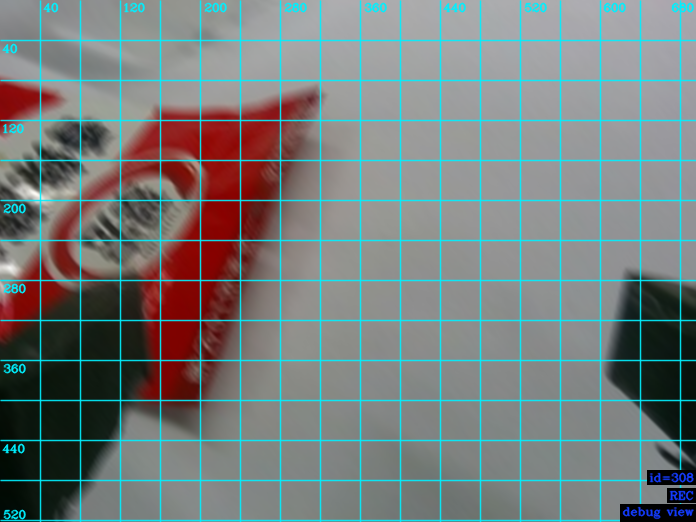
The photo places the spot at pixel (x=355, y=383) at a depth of 6.5 inches.
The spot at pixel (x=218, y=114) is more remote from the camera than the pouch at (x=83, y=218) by 1.8 inches.
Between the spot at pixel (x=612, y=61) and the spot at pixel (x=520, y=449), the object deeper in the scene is the spot at pixel (x=612, y=61).
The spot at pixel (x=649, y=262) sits 7.7 inches from the camera.
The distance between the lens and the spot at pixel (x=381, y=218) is 8.4 inches.
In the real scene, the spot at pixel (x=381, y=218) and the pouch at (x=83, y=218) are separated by 5.3 inches, point to point.
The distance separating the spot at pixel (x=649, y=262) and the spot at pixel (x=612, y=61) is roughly 6.3 inches.
